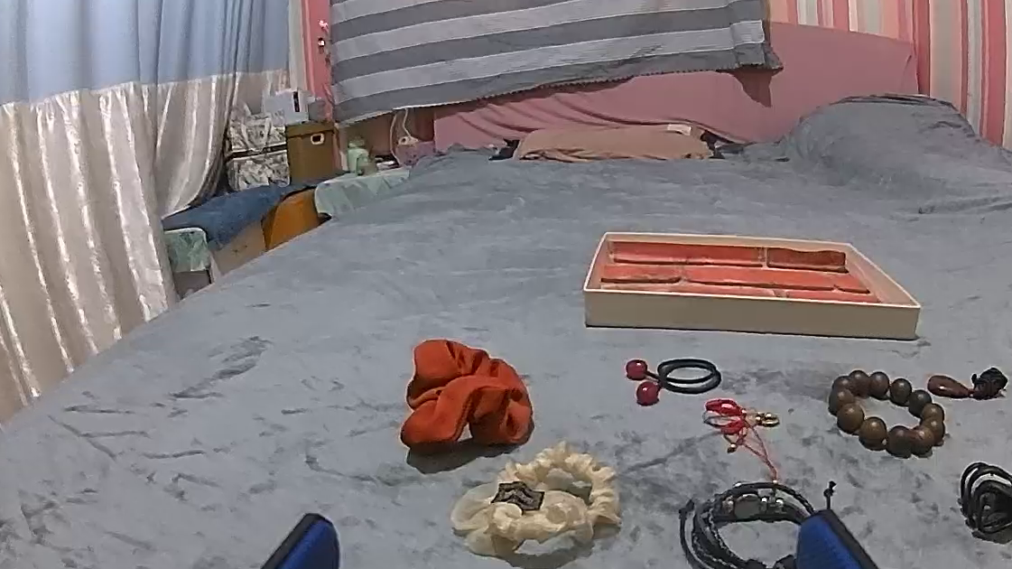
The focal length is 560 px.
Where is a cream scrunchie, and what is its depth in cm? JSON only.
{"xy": [561, 473], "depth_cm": 29.5}
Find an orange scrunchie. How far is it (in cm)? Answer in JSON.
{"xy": [460, 387], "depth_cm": 33.6}
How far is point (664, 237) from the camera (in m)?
0.71
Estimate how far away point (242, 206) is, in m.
1.73
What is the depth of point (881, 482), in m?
0.30
